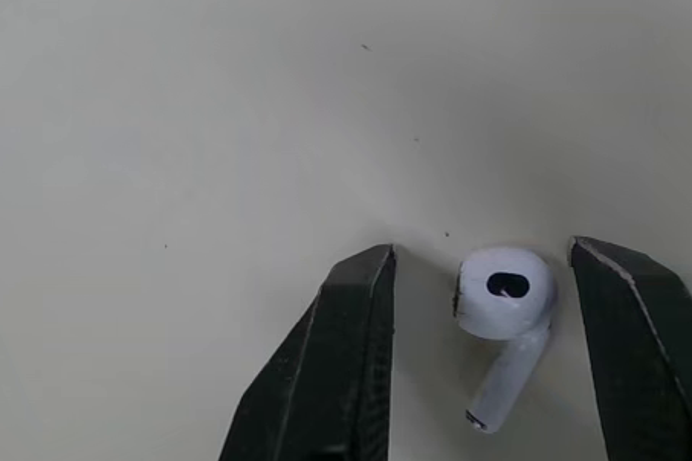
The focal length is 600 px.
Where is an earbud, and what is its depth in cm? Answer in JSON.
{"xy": [506, 284], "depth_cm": 9.5}
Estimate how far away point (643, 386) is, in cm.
6.9
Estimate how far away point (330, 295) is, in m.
0.077
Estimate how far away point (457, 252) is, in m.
0.101
